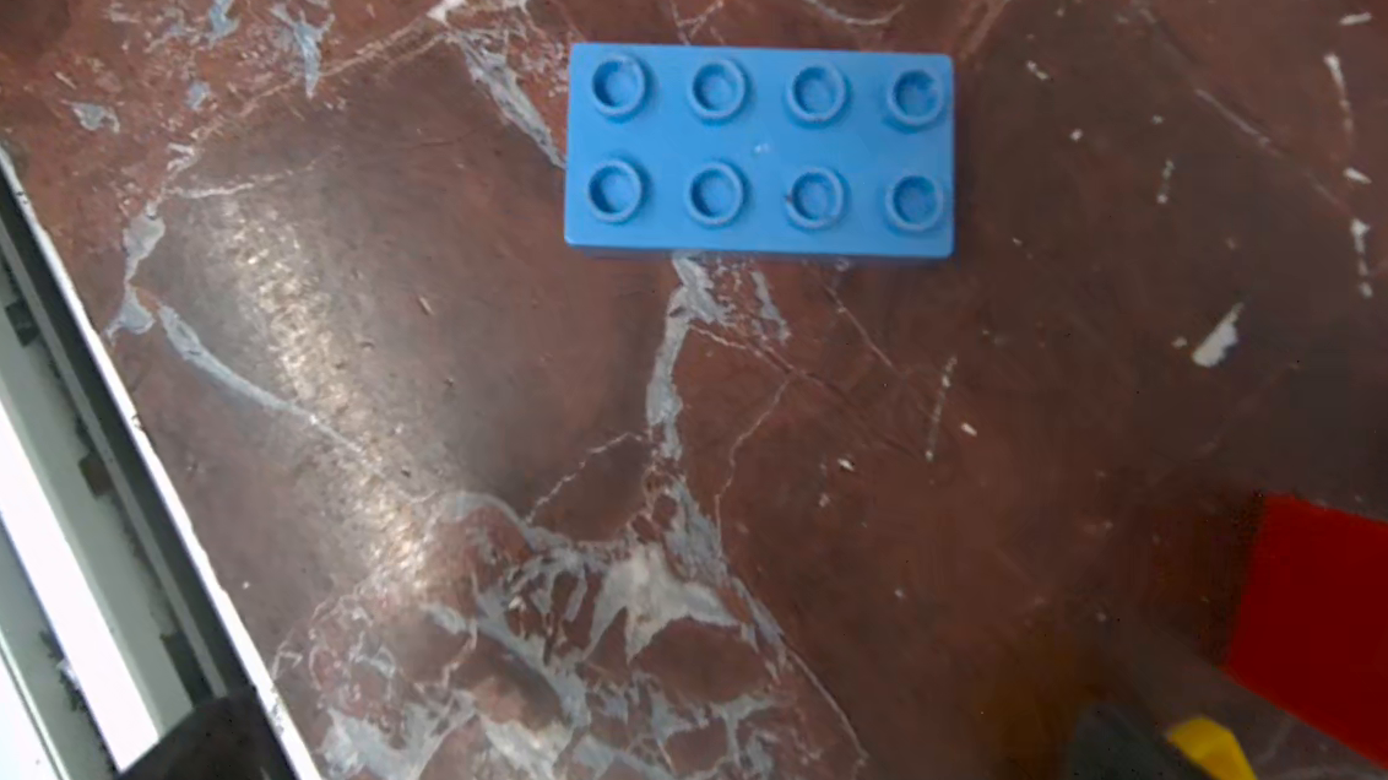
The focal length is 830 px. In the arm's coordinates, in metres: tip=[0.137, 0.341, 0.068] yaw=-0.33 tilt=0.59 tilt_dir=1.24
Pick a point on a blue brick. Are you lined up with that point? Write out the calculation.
Blue brick: at (768, 151)
Spot straight below the gripper: (658, 607)
Error right in the image ≈ 0.018 m
Error up in the image ≈ 0.074 m
Image right, in the arm's axes = (cos(yaw), sin(yaw)) = (cos(-0.33), sin(-0.33)) = (0.946, -0.324)
Image up, in the arm's axes = (-sin(yaw), cos(yaw)) = (0.324, 0.946)
Move = error right × image right + error up × image up = 0.018 × (0.946, -0.324) + 0.074 × (0.324, 0.946) = (0.041, 0.064) m
Goal = tip + move = (0.137, 0.341) + (0.041, 0.064) = (0.178, 0.405) m
Length of the move = √(0.041² + 0.064²) = 0.076 m
Lined up (within 0.02 m)? 0.076 ≥ 0.02, so no
